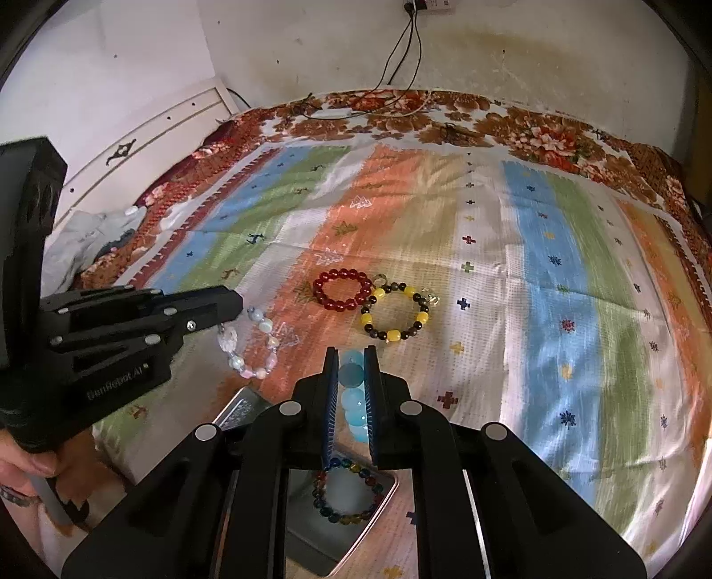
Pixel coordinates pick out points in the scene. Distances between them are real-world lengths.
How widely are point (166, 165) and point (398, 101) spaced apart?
2.925 feet

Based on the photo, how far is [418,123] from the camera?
69.9 centimetres

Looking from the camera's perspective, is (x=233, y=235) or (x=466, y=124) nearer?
(x=233, y=235)

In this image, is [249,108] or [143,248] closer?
[143,248]

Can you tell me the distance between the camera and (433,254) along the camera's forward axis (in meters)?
0.360

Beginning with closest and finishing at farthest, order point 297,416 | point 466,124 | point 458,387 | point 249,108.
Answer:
point 297,416 → point 458,387 → point 466,124 → point 249,108

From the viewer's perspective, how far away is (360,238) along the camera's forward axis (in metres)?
0.405

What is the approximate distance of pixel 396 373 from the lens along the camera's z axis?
0.869 feet

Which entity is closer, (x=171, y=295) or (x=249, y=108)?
(x=171, y=295)

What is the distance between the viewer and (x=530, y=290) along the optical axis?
0.984 feet

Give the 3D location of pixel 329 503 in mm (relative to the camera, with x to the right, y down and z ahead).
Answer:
(-22, 181, 183)

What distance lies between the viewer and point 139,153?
67.4 cm

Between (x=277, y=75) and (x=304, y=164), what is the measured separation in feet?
2.298

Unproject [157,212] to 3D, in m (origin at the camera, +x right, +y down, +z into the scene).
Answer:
(-0.545, -0.219, 0.587)

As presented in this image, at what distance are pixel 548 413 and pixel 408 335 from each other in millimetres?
178

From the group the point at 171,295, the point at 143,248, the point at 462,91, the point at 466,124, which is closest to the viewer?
the point at 171,295

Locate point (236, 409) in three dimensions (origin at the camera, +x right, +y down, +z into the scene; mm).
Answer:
(-98, 97, 197)

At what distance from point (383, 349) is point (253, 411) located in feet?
0.477

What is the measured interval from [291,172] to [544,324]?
1.954 ft

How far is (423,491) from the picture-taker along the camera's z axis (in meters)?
0.044

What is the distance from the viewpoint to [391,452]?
0.201 ft

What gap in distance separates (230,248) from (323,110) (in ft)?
2.408

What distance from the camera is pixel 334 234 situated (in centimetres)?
42.1
